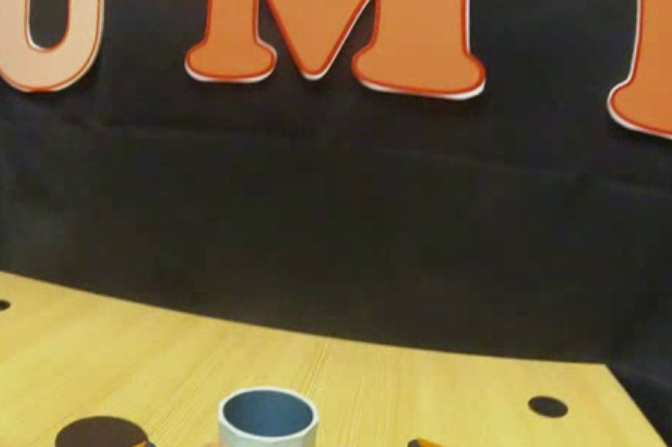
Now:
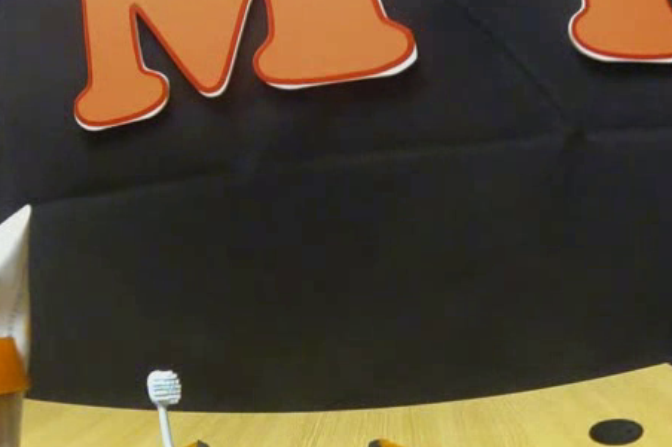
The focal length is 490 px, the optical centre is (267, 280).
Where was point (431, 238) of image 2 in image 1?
[451, 225]
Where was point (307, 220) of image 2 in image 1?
[360, 191]
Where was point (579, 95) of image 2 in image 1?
[598, 148]
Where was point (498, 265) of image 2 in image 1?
[495, 256]
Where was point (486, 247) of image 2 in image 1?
[490, 241]
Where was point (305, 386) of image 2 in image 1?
[320, 317]
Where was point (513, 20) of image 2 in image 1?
[567, 78]
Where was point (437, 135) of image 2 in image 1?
[479, 151]
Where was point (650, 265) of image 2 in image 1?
[610, 284]
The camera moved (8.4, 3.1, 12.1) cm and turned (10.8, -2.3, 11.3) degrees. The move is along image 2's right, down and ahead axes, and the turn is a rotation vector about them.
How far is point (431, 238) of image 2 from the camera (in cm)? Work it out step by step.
In image 1: (451, 225)
Lens distortion: too large to triangulate
Estimated depth ≈ 45.2 cm
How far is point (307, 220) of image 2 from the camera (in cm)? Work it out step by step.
In image 1: (360, 191)
Lens distortion: too large to triangulate
Estimated depth ≈ 48.1 cm
